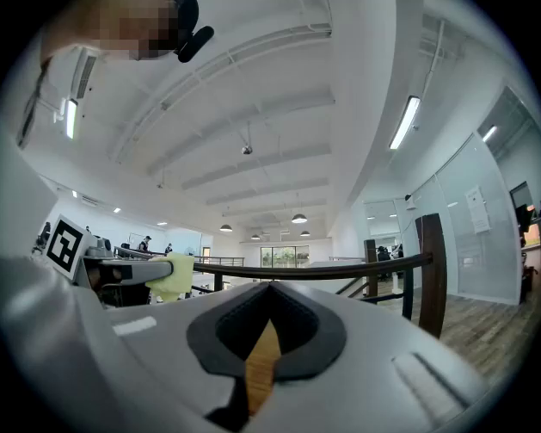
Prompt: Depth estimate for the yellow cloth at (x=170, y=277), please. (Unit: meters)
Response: approximately 0.154 m

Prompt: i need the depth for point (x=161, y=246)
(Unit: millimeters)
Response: approximately 5154 mm

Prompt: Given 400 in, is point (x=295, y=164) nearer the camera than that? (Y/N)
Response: Y

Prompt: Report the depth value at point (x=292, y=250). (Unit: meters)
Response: approximately 6.363 m

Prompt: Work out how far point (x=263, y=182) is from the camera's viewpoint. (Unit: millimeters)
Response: approximately 4620 mm

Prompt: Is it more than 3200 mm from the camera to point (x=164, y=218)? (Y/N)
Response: Y

